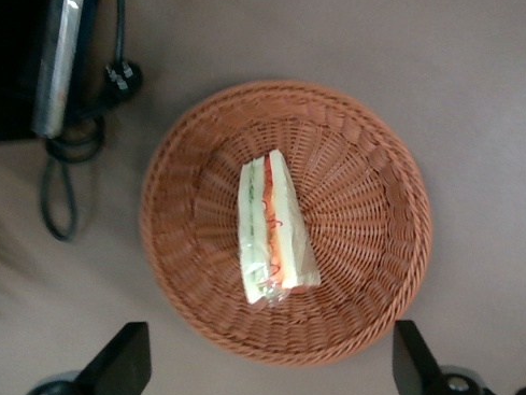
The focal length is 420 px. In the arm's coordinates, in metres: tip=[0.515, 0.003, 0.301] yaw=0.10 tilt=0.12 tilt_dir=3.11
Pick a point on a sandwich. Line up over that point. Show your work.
Sandwich: at (273, 233)
Spot straight below the gripper: (344, 199)
Offset right in the picture ≈ -0.057 m
Offset up in the picture ≈ -0.016 m
Picture right, in the arm's axes = (cos(yaw), sin(yaw)) = (cos(0.10), sin(0.10)) = (0.995, 0.100)
Picture up, in the arm's axes = (-sin(yaw), cos(yaw)) = (-0.100, 0.995)
Move = offset right · picture right + offset up · picture up = -0.057 · (0.995, 0.100) + (-0.016) · (-0.100, 0.995) = (-0.055, -0.022) m
Target = tip + move = (0.515, 0.003) + (-0.055, -0.022) = (0.460, -0.019) m
Length of the move = √((-0.055)² + (-0.022)²) = 0.059 m
Lined up to begin with (within 0.02 m)? 0.059 ≥ 0.02, so no
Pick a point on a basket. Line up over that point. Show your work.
Basket: at (365, 216)
Spot straight below the gripper: (344, 199)
Offset right in the picture ≈ 0.021 m
Offset up in the picture ≈ -0.018 m
Picture right, in the arm's axes = (cos(yaw), sin(yaw)) = (cos(0.10), sin(0.10)) = (0.995, 0.100)
Picture up, in the arm's axes = (-sin(yaw), cos(yaw)) = (-0.100, 0.995)
Move = offset right · picture right + offset up · picture up = 0.021 · (0.995, 0.100) + (-0.018) · (-0.100, 0.995) = (0.023, -0.016) m
Target = tip + move = (0.515, 0.003) + (0.023, -0.016) = (0.538, -0.013) m
Length of the move = √(0.023² + (-0.016)²) = 0.028 m
Lined up to begin with (within 0.02 m)? 0.028 ≥ 0.02, so no
